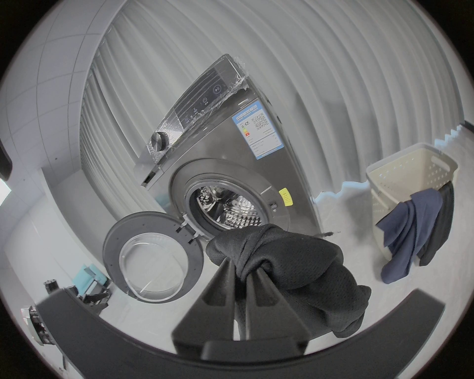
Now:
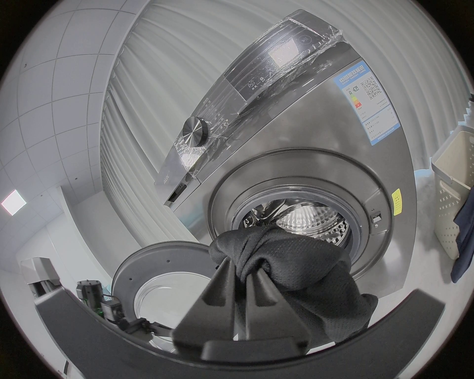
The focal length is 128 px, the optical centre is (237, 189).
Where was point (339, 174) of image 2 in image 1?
[240, 175]
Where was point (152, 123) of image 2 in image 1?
[131, 107]
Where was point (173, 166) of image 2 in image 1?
[146, 159]
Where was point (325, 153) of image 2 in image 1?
[229, 162]
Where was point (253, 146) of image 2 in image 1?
[190, 154]
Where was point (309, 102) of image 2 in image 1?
[218, 132]
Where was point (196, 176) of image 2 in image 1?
[161, 168]
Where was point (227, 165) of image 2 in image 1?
[178, 163]
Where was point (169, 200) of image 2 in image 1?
[145, 182]
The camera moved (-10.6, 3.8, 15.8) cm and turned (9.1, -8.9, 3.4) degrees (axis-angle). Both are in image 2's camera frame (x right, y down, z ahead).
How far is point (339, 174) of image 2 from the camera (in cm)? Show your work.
In image 1: (240, 175)
Lens distortion: too large to triangulate
Estimated depth ≈ 17.5 cm
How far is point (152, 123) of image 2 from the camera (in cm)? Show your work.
In image 1: (131, 107)
Lens distortion: too large to triangulate
Estimated depth ≈ 95.0 cm
